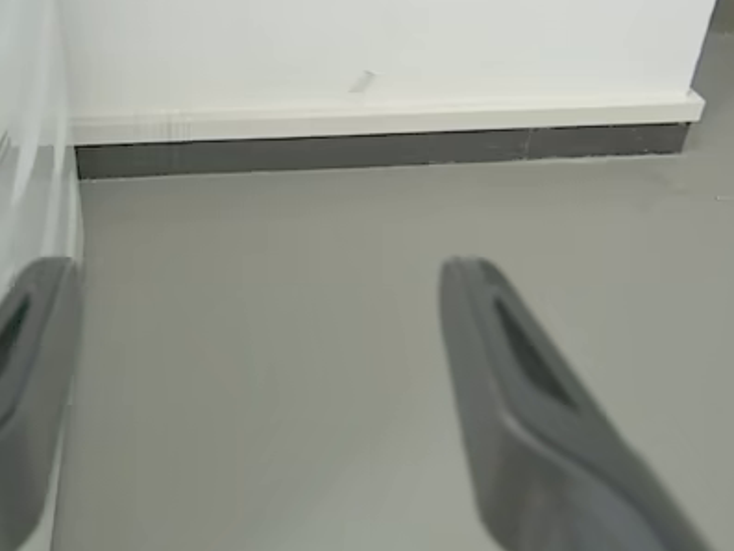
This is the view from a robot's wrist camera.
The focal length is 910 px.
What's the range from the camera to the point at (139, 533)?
It's 25.8 in away.
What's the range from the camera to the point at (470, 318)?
It's 4.2 in away.
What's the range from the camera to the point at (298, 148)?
It's 39.6 in away.
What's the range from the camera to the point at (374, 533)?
It's 26.6 in away.
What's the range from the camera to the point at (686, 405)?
It's 31.4 in away.
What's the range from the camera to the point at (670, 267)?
It's 36.9 in away.
